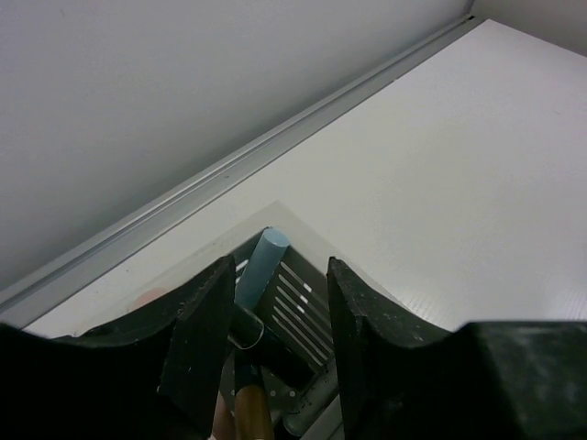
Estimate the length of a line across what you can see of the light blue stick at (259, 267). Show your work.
Actual size ≈ 1.3 cm
Edges: (248, 262), (272, 274)
Size in the image = √((272 - 248)² + (274 - 262)²) = 27 px
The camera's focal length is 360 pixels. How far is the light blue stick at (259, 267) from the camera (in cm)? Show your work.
Distance = focal length × actual size / size in the image = 360 × 1.3 / 27 = 17.3 cm
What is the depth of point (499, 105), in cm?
53.4
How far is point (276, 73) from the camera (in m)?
0.422
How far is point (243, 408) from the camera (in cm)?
13.6
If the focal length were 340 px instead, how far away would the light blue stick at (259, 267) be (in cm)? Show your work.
Distance = focal length × actual size / size in the image = 340 × 1.3 / 27 = 16.4 cm
